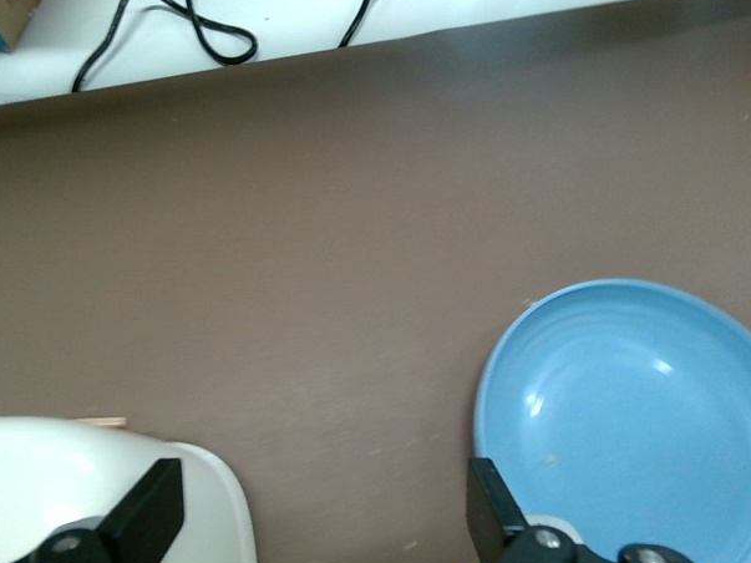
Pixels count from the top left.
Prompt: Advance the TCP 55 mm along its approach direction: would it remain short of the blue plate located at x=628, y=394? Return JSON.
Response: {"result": true}

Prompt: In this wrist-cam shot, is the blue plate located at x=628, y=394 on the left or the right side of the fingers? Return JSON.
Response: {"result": "right"}

